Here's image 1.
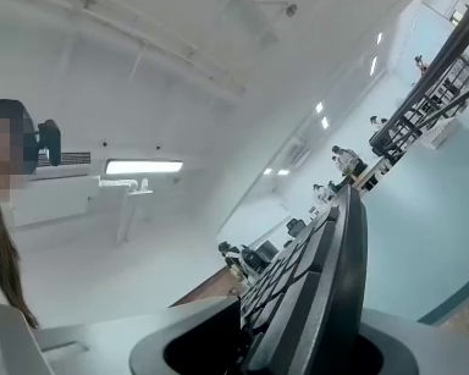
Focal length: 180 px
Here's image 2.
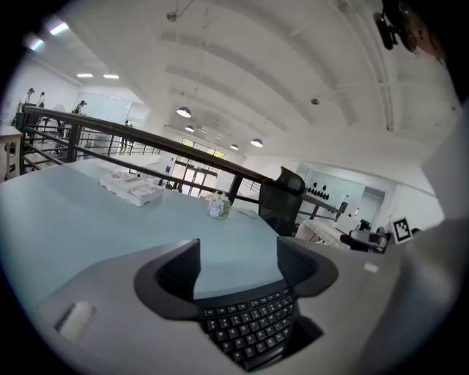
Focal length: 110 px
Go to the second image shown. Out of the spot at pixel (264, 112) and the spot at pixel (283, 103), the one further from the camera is the spot at pixel (264, 112).
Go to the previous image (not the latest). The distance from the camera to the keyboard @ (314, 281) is seven centimetres.
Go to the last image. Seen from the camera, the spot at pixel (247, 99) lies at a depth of three hundred fourteen centimetres.
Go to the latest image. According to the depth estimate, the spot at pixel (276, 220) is eighty-three centimetres from the camera.
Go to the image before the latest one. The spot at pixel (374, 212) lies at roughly sixty-one centimetres from the camera.
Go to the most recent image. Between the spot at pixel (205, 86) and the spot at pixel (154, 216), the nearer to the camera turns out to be the spot at pixel (154, 216).
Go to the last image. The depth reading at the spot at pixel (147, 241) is twenty-one centimetres.
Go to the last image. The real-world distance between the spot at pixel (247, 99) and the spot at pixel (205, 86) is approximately one hundred forty-six centimetres.
